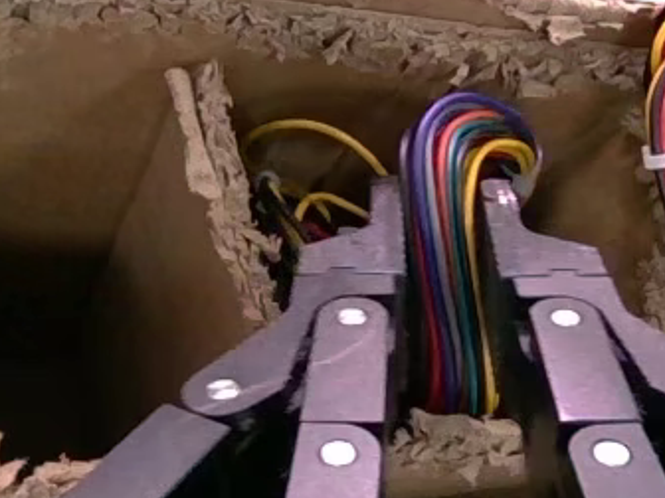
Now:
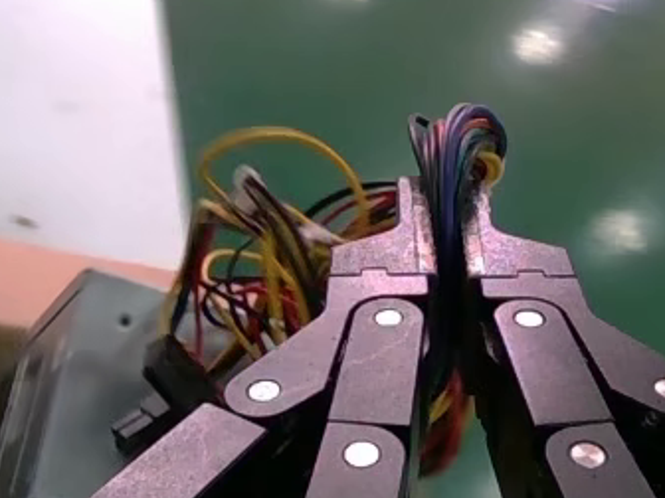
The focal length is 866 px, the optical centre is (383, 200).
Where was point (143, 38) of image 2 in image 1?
out of view
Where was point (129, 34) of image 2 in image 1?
out of view
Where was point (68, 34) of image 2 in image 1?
out of view
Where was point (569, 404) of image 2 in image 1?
on the gripper
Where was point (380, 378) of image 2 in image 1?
on the gripper
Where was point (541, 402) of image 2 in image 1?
on the gripper
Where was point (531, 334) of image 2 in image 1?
on the gripper
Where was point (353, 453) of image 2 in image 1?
on the gripper
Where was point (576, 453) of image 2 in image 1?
on the gripper
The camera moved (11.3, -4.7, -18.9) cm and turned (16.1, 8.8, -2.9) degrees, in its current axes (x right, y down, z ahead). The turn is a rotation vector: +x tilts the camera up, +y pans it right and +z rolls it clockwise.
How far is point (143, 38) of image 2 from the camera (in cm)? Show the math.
Same point in image 1: out of view, so can't triangulate
Estimated depth ~ 85.7 cm
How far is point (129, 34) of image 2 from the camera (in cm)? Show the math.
Same point in image 1: out of view, so can't triangulate
Estimated depth ~ 84.9 cm
